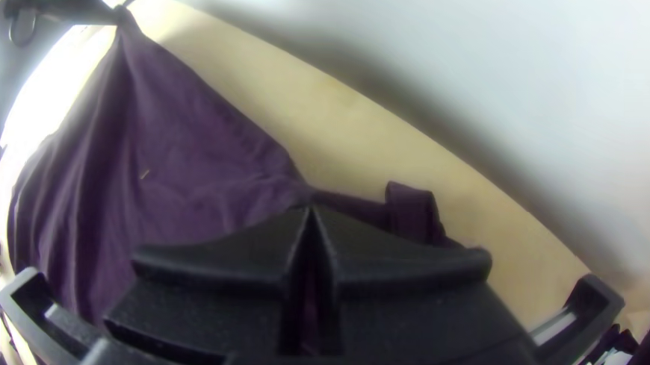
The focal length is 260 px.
whats closer to the camera point 194,19 or point 403,16
[A] point 194,19 [B] point 403,16
B
I need to know: is point 446,29 nearer the camera than point 527,78 is?
[A] No [B] Yes
A
How far back from the lens is point 143,110?
[A] 69.2 cm [B] 21.4 cm [C] 38.4 cm
B
Looking at this photo, what's the depth of point 194,183?
[A] 30.9 cm [B] 19.2 cm
B
Check whether the distance from the camera to point 302,183 is below 36 cm.
[A] No [B] Yes
B
Estimate the true distance between point 403,16 and point 194,183.
[A] 238.7 cm [B] 27.4 cm [C] 56.3 cm [D] 115.9 cm
B
